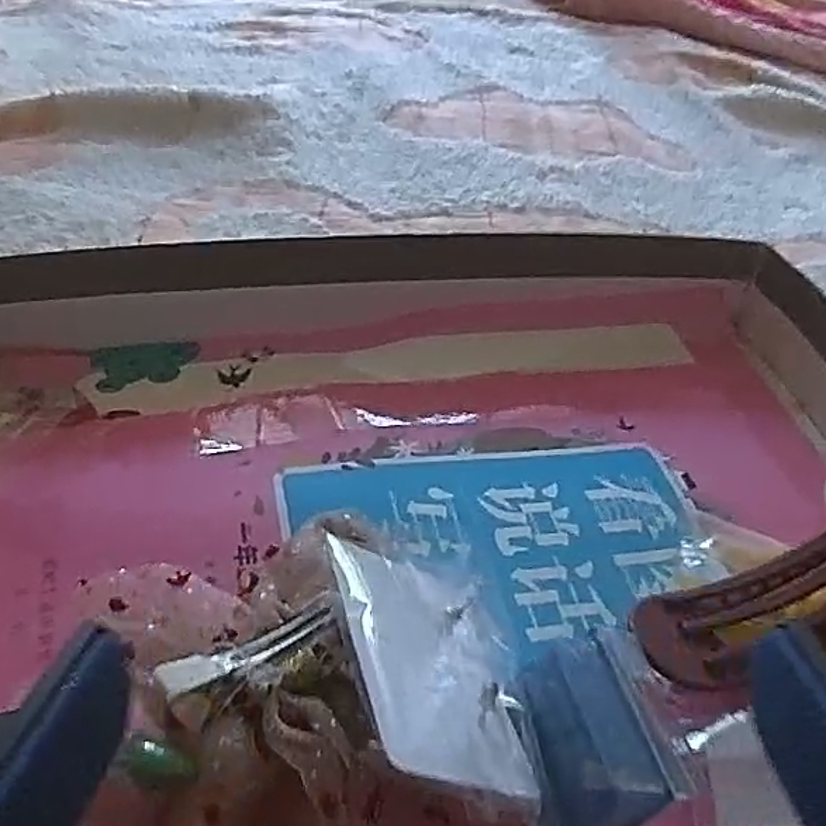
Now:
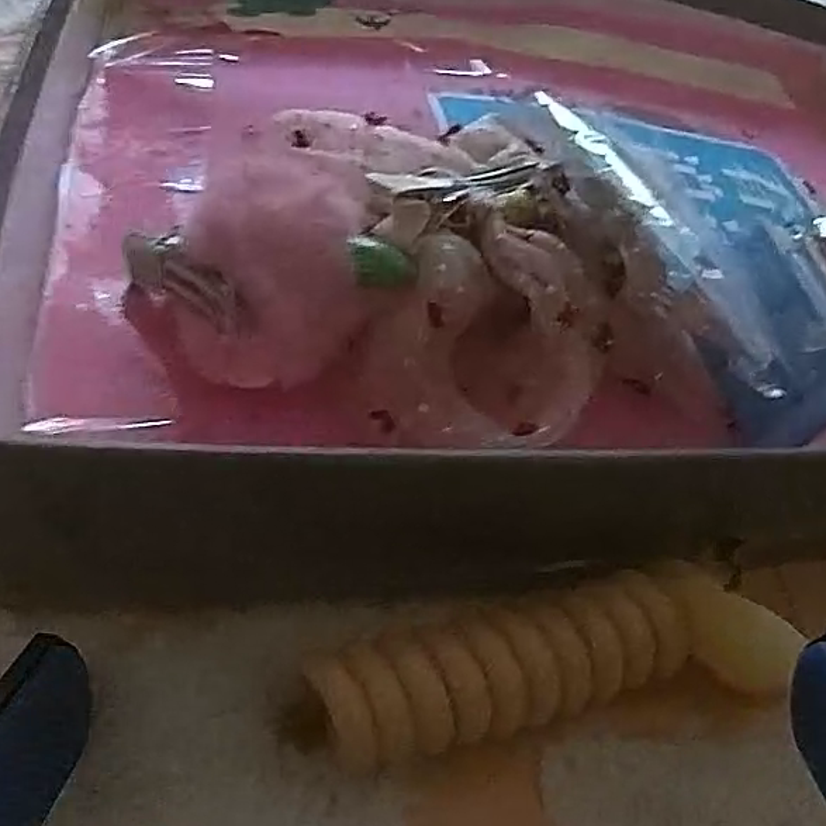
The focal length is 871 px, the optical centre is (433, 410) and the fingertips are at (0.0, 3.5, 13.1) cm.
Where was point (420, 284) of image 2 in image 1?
[199, 782]
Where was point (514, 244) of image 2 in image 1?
[284, 731]
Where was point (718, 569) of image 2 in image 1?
out of view
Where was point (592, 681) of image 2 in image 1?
out of view
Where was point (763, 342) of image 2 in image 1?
[536, 788]
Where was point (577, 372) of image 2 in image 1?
out of view
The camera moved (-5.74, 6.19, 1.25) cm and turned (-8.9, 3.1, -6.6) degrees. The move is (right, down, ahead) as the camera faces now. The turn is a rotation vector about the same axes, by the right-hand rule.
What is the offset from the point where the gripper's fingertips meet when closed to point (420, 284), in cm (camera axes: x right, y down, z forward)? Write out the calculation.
Same point in image 1: (199, 782)
Lens distortion: too large to triangulate
Depth by eye ≈ 14.4 cm
Right of the camera = (x - centre x) · depth / focal length = (420 - 433) · 14.4 / 871 = -0.2 cm
Down from the camera = (y - centre y) · depth / focal length = (284 - 410) · 14.4 / 871 = -2.1 cm
Offset = (right, down, depth) - fingertips = (-0.2, -2.1, 14.4) - (0.0, 3.5, 13.1) = (-0.2, -5.6, 1.3) cm
Between the fingers? no
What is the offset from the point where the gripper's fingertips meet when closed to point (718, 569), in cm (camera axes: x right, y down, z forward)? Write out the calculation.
Same point in image 1: out of view, so can't triangulate
Depth by eye ≈ 13.1 cm
Right of the camera ≈ 4.5 cm
Down from the camera ≈ 2.5 cm
Offset = (right, down, depth) - fingertips = (4.5, 2.5, 13.1) - (0.0, 3.5, 13.1) = (4.5, -1.0, 0.0) cm
Between the fingers? maybe
